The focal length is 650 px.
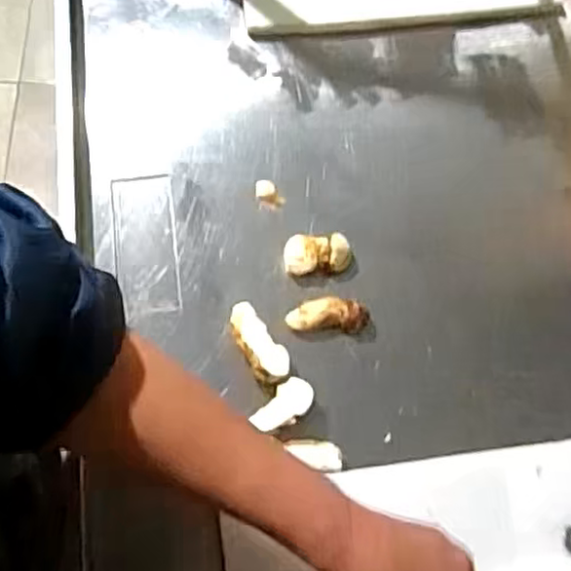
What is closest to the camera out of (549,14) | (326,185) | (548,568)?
(548,568)

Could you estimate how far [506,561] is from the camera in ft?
1.589

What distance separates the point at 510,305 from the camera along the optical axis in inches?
23.17

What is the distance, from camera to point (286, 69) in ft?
1.966

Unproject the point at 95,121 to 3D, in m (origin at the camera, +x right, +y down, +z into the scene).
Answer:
(-0.177, -0.153, 0.582)

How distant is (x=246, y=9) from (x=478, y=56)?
235mm

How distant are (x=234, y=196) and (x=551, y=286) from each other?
28.9 centimetres

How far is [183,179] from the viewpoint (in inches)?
22.16

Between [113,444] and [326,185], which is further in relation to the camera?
[326,185]

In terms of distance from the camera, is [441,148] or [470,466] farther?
[441,148]

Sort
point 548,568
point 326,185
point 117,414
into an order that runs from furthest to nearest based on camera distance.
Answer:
point 326,185
point 548,568
point 117,414

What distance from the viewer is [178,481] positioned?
341 millimetres

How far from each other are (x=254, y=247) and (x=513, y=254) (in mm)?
230

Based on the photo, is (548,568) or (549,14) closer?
(548,568)

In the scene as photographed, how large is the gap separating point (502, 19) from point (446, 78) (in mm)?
90

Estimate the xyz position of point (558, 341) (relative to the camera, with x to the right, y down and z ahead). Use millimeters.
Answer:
(234, 45, 588)

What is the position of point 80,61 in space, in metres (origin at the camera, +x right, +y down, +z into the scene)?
(-0.200, -0.218, 0.602)

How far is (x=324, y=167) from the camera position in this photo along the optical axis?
57.6 cm

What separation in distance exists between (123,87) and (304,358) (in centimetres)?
30.1

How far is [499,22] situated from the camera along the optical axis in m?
0.637

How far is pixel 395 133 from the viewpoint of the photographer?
597mm

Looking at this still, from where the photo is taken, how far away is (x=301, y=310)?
1.735 feet

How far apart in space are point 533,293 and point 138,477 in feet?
1.238
